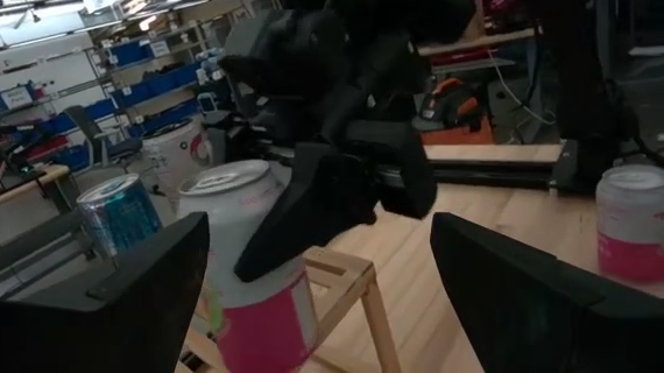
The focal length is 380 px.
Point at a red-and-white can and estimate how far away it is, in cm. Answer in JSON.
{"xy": [631, 184], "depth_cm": 40.2}
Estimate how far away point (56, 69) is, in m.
4.684
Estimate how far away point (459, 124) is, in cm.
220.0
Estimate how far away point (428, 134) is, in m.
2.311
